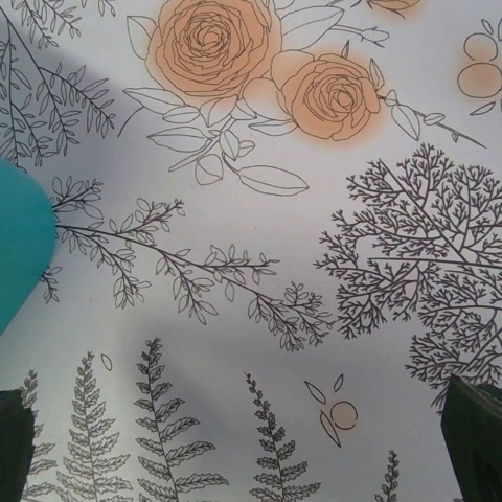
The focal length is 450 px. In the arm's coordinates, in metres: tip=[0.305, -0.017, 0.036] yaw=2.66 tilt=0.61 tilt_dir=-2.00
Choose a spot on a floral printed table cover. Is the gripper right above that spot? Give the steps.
Floral printed table cover: pixel (360, 180)
Spot straight below the gripper: (252, 395)
Error right in the image ≈ 0.031 m
Error up in the image ≈ 0.059 m
Image right, in the arm's axes = (cos(yaw), sin(yaw)) = (cos(2.66), sin(2.66)) = (-0.886, 0.463)
Image up, in the arm's axes = (-sin(yaw), cos(yaw)) = (-0.463, -0.886)
Move = error right × image right + error up × image up = 0.031 × (-0.886, 0.463) + 0.059 × (-0.463, -0.886) = (-0.055, -0.038) m
Goal = tip + move = (0.305, -0.017) + (-0.055, -0.038) = (0.250, -0.055) m
Distance to move = √((-0.055)² + (-0.038)²) = 0.067 m
Lined up (within 0.02 m)? 0.067 ≥ 0.02, so no
